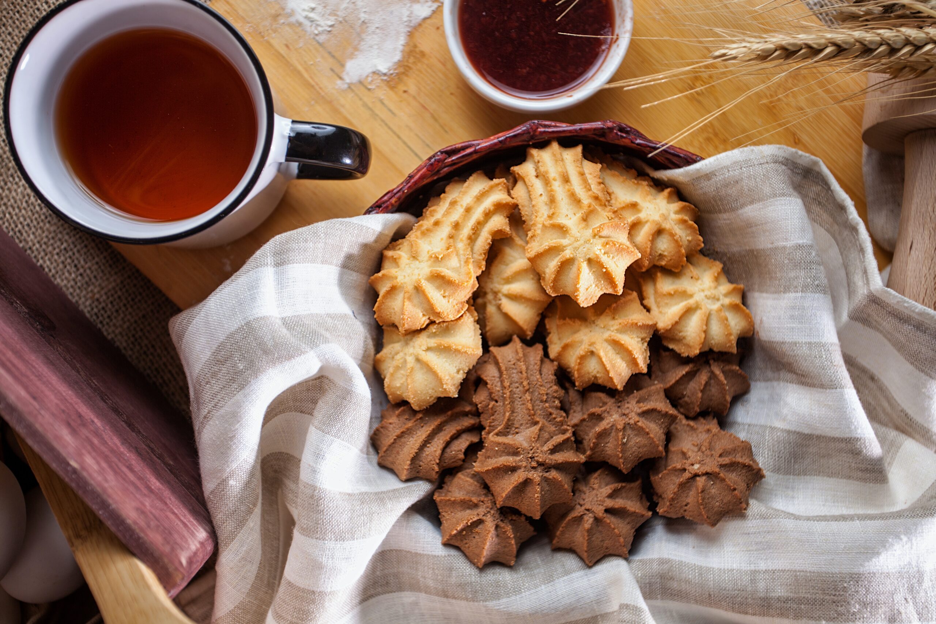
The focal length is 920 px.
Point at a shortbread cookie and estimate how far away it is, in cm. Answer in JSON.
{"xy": [525, 430], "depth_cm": 35.8}
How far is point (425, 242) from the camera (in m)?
0.366
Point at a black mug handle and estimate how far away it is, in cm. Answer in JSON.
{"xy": [328, 151], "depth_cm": 35.2}
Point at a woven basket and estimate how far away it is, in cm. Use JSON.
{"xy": [517, 148], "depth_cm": 38.1}
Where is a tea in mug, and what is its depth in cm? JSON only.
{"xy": [155, 124], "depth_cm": 37.5}
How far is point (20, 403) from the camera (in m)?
0.294
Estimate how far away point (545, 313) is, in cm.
38.4
